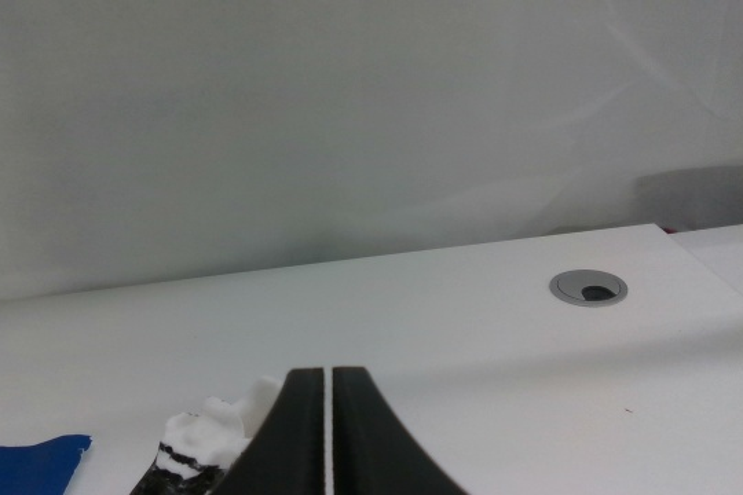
Is the shoe at (x=205, y=439) inside 40 centimetres of the manipulator's finger tips? -> yes
